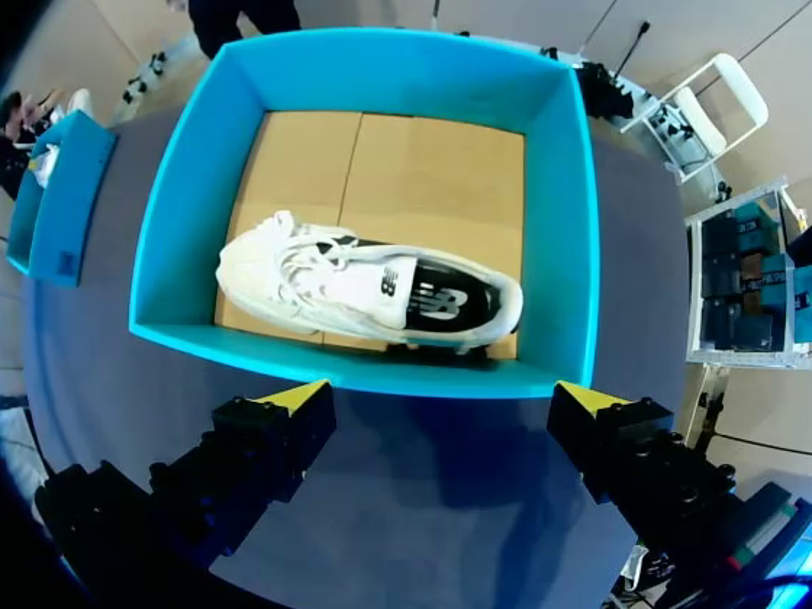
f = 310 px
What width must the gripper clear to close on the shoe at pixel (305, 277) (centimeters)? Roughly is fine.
7cm.
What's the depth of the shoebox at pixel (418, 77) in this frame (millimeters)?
276mm.
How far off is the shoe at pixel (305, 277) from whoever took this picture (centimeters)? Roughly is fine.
22cm.
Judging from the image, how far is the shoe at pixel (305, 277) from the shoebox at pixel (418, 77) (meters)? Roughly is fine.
0.23m.
